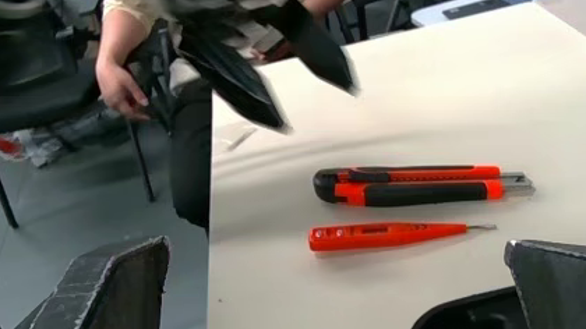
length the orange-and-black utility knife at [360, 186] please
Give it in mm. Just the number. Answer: 148
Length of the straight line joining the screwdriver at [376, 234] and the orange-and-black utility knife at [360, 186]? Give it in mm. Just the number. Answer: 51
